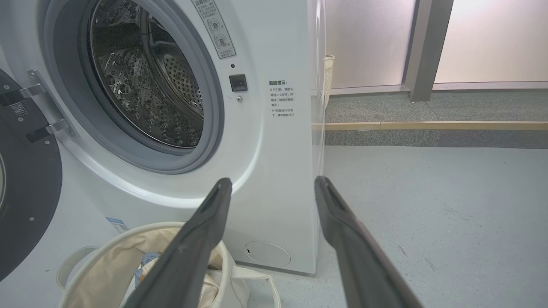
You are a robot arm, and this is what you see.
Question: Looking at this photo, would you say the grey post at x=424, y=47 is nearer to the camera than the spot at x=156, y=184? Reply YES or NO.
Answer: NO.

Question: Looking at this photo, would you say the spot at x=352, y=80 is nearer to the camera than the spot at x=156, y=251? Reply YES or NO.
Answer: NO.

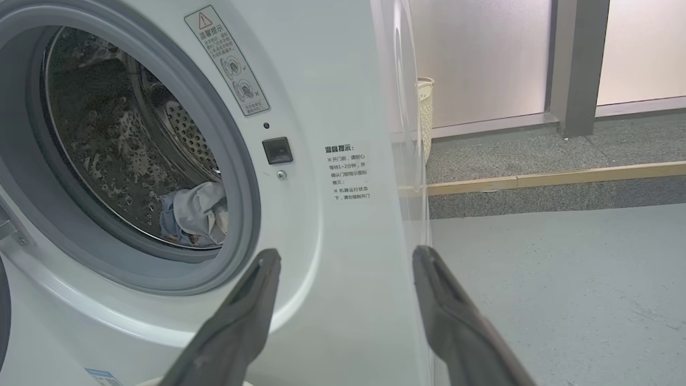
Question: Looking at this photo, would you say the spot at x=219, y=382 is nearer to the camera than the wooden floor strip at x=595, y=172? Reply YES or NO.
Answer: YES.

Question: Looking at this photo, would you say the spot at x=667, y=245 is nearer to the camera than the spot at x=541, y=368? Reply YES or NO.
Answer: NO.

